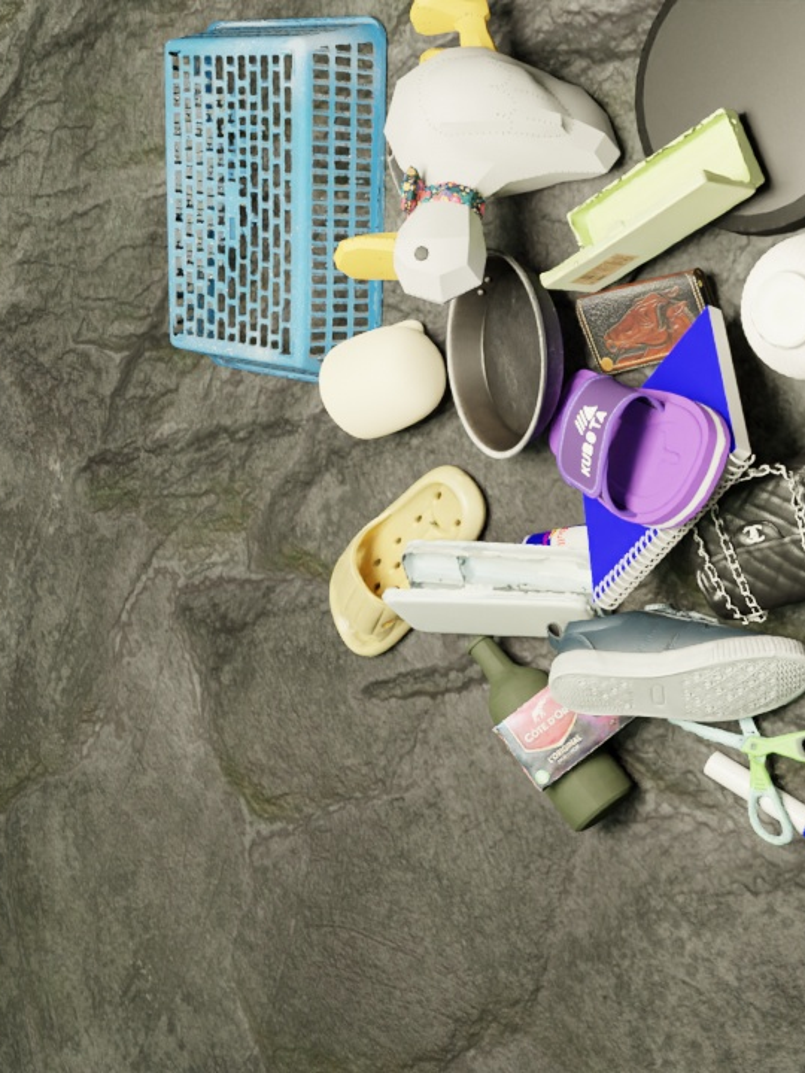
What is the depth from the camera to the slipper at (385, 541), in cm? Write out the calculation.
Edge pixels: (467, 473), (342, 641)
Actual span parallel to the image plane ~ 21.1 cm
Apparent span = sqrt((467 - 342)**2 + (641 - 473)**2) = 209 px
Focal length ~ 1370 px
Distance = focal length * actual span / apparent span = 1370 * 21.1 / 209 = 138.3 cm
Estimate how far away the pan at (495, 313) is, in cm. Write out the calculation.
Edge pixels: (451, 184), (517, 454)
Actual span parallel to the image plane ~ 25.7 cm
Apparent span = sqrt((517 - 451)**2 + (454 - 184)**2) = 278 px
Distance = focal length * actual span / apparent span = 1370 * 25.7 / 278 = 126.7 cm
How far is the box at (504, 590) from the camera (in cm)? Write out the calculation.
Edge pixels: (382, 597), (590, 580)
Actual span parallel to the image plane ~ 19.6 cm
Apparent span = sqrt((590 - 382)**2 + (597 - 580)**2) = 209 px
Distance = focal length * actual span / apparent span = 1370 * 19.6 / 209 = 128.5 cm
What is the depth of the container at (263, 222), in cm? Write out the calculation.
Edge pixels: (277, 18), (275, 374)
Actual span parallel to the image plane ~ 36.1 cm
Apparent span = sqrt((277 - 275)**2 + (374 - 18)**2) = 356 px
Distance = focal length * actual span / apparent span = 1370 * 36.1 / 356 = 138.9 cm
